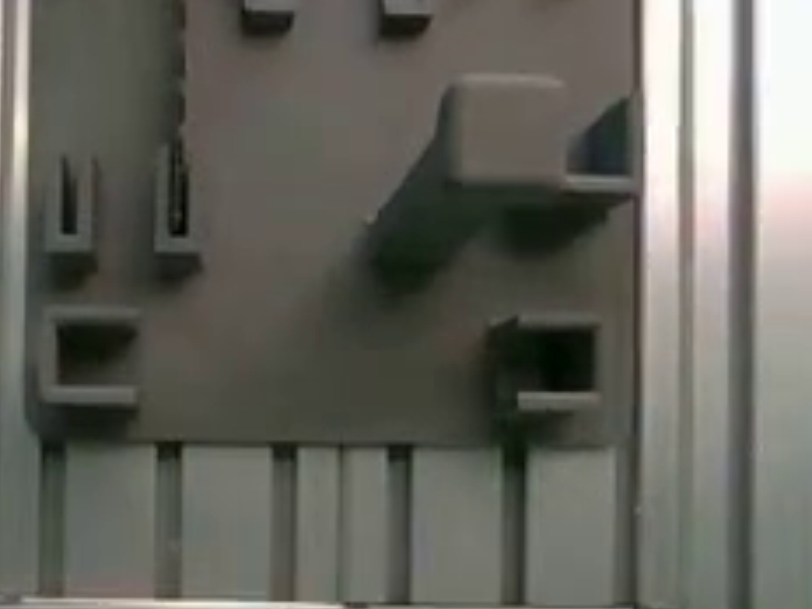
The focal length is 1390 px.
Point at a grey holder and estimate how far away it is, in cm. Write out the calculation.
Position in the image: (337, 43)
Opposite edges: (33, 129), (631, 129)
Span in the image = 631 − 33 = 598 px
Actual span ≈ 19.9 cm
Distance from the camera = focal length × actual span ÷ span in the image = 1390 × 19.9 ÷ 598 = 46.3 cm
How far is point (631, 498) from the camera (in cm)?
48.0
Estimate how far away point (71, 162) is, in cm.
46.5
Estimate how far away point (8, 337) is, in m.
0.476
